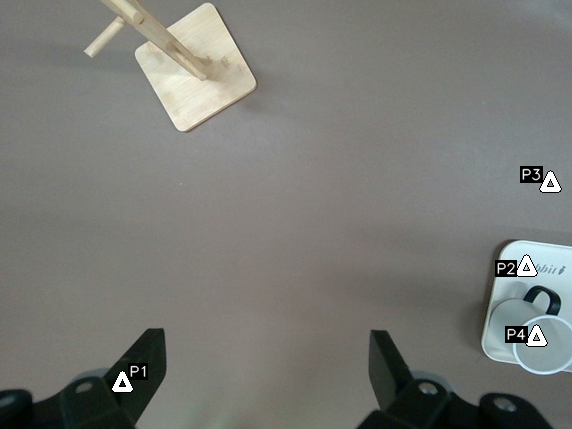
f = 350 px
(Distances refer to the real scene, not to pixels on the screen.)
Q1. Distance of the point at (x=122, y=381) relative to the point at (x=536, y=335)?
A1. 27 inches.

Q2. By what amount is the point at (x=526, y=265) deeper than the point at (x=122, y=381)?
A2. 19 inches.

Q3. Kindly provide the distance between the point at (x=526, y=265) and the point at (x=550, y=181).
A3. 6 inches.

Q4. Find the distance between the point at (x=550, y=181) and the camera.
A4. 23 inches.

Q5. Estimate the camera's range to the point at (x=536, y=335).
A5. 23 inches.

